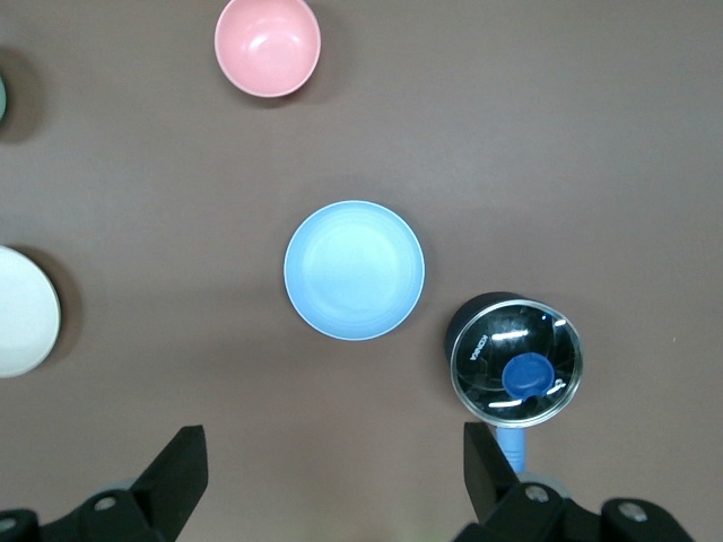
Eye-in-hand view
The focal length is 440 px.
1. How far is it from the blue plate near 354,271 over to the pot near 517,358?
That's roughly 25.3 centimetres.
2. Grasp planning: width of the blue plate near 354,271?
The blue plate near 354,271: about 20.1 centimetres.
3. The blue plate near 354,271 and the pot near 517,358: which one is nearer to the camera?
Going with the pot.
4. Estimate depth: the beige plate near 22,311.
That's 63.4 centimetres.
